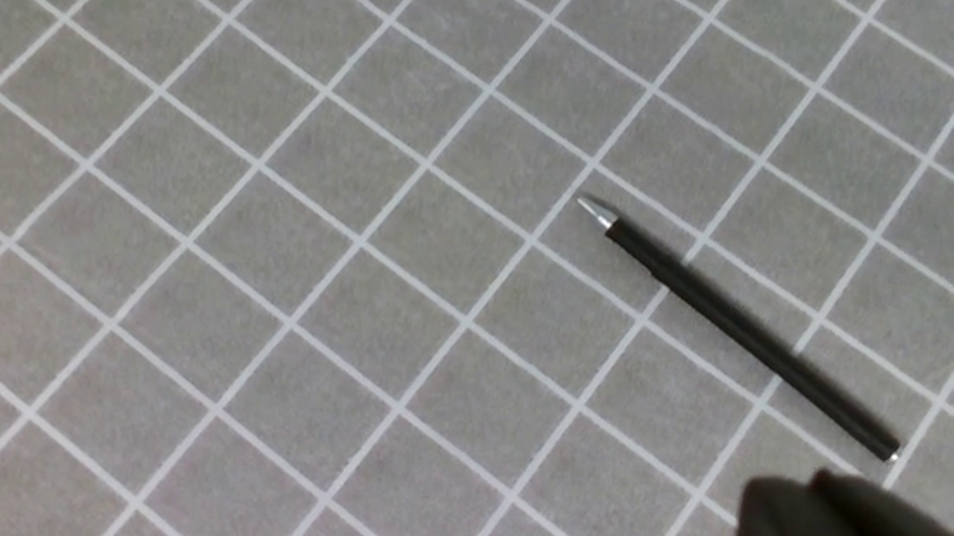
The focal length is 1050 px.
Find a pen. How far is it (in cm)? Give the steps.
Position in the image: (664, 265)
Edge pixels: (579, 197), (897, 453)
Size in pixels = sqrt((897 - 579)^2 + (453 - 197)^2) = 408 px
True size: about 15.7 cm
Depth = focal length * true size / size in pixels = 1050 * 15.7 / 408 = 40.4 cm
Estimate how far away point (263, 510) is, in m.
0.392
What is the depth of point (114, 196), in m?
0.427
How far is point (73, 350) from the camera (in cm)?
40.7
